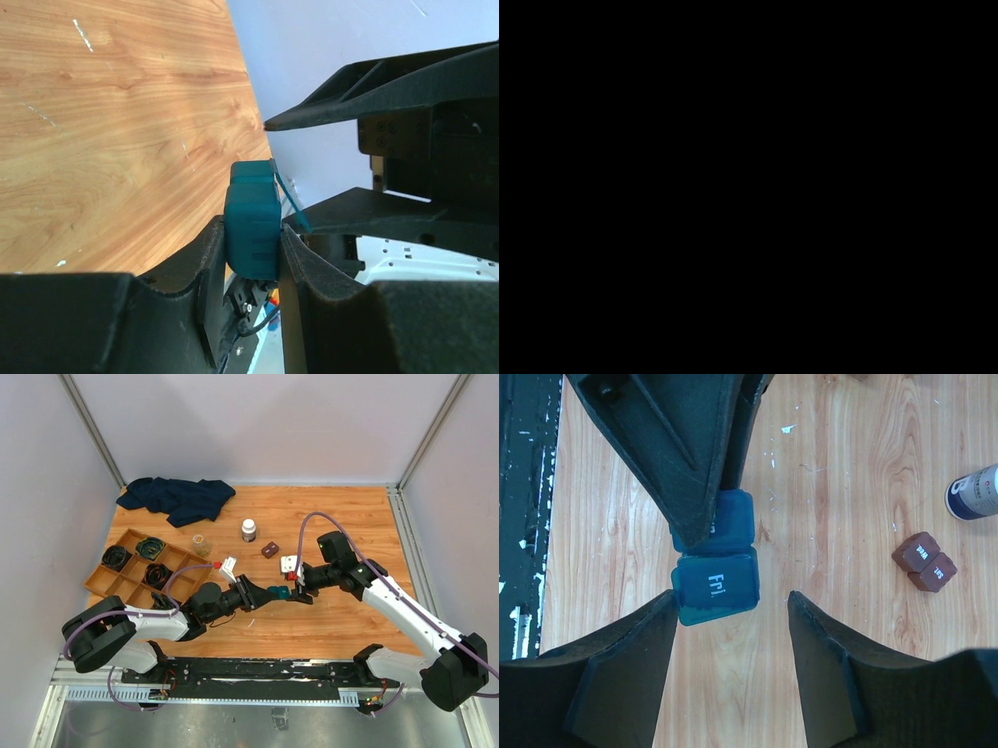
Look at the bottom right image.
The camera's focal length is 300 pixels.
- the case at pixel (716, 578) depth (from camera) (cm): 15
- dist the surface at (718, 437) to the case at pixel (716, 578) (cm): 6
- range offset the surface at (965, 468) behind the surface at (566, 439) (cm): 7
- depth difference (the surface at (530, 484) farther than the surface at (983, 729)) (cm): 24
